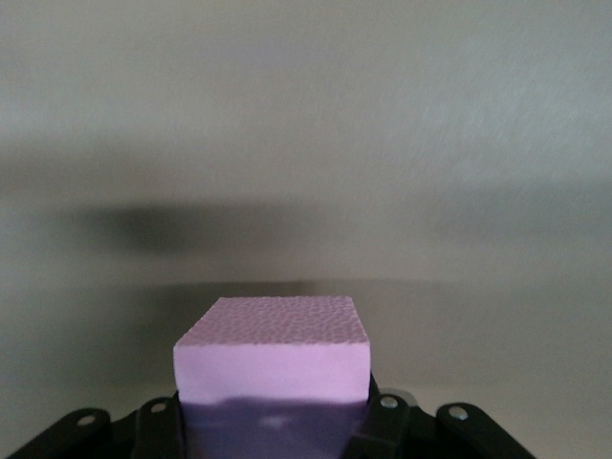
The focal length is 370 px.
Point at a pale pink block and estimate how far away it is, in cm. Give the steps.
Location: (296, 348)
Endpoints: (174, 352), (369, 349)
Span in the image = sqrt((369 - 174)^2 + (352 - 349)^2) = 195 px
True span ≈ 5.7 cm
Depth = focal length * true span / span in the image = 370 * 5.7 / 195 = 10.8 cm
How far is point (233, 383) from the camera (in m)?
0.109
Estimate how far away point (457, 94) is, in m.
0.197
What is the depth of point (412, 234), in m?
0.211
